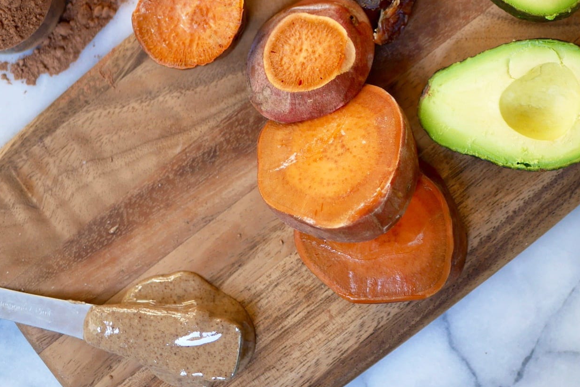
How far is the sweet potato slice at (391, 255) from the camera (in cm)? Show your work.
Edge pixels: (302, 261), (445, 196)
Actual span ≈ 8.1 cm
Apparent span = √((445 − 302)² + (261 − 196)²) = 157 px
Focal length ≈ 1420 px
Depth = focal length × actual span / apparent span = 1420 × 8.1 / 157 = 73.3 cm
